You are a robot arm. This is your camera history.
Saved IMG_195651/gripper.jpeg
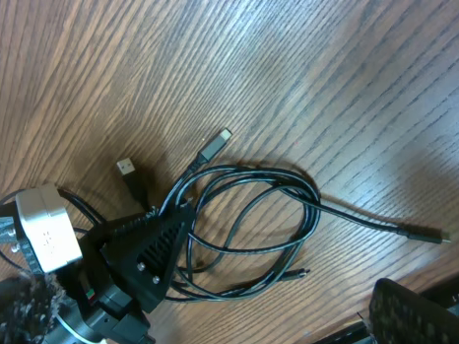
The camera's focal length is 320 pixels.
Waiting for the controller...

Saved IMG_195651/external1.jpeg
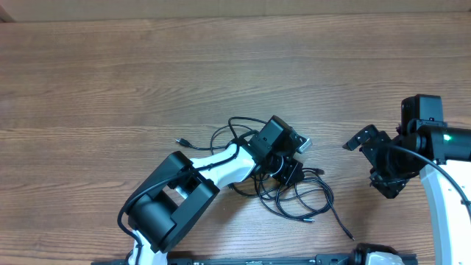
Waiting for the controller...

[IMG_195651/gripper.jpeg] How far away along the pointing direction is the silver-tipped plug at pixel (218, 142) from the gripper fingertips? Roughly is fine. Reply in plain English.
7 inches.
